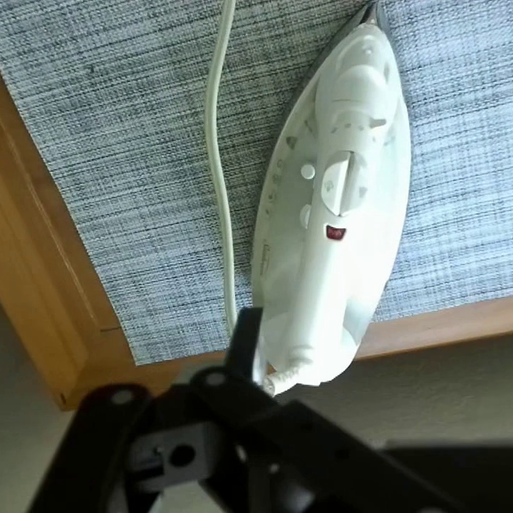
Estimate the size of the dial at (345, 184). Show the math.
Actual span ≈ 3.5 cm
Endpoints: (341, 215), (350, 152)
Apparent span = √((350 − 341)² + (215 − 152)²) = 64 px
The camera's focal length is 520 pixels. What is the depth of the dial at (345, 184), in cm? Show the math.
Distance = focal length × actual span ÷ apparent span = 520 × 3.5 ÷ 64 = 28.4 cm
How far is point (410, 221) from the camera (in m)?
0.43
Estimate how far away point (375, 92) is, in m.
0.31
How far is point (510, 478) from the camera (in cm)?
8.8
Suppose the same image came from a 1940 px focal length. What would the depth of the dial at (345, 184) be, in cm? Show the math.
Distance = focal length × actual span ÷ apparent span = 1940 × 3.5 ÷ 64 = 106.1 cm
